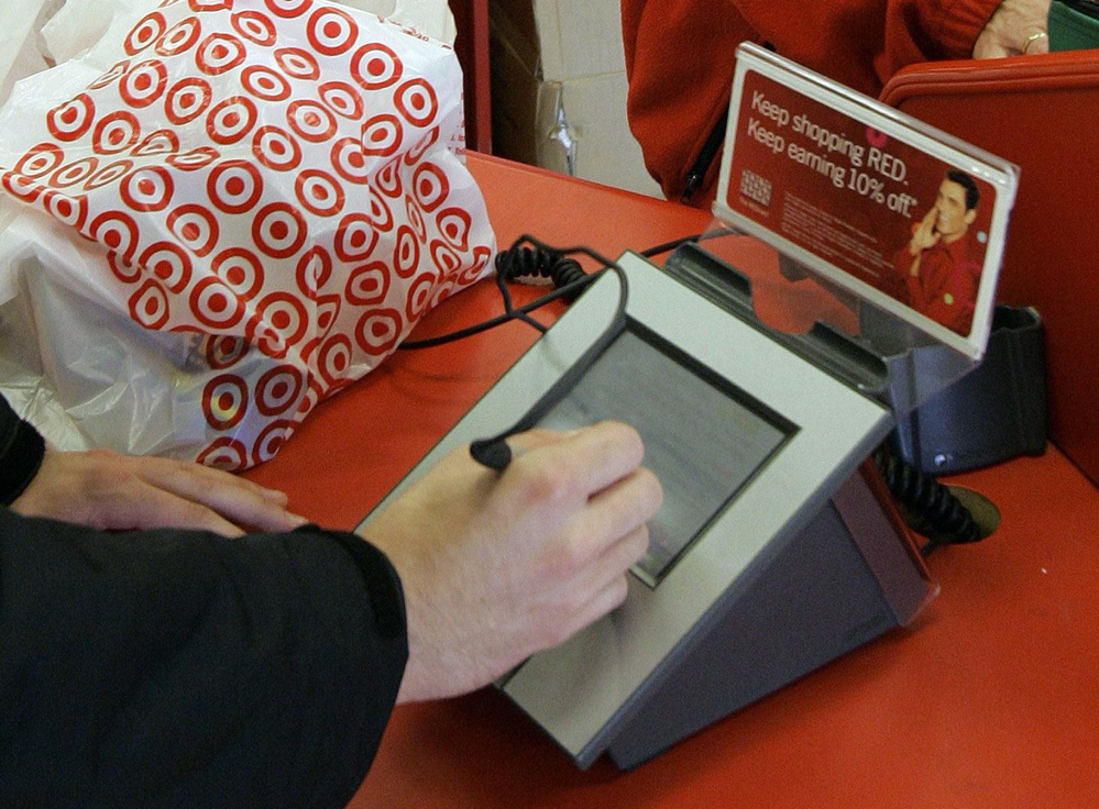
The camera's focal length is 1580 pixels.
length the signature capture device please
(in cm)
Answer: 31.9 cm.
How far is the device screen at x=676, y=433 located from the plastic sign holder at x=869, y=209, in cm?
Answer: 13.5 cm.
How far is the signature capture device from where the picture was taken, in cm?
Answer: 71.0 cm.
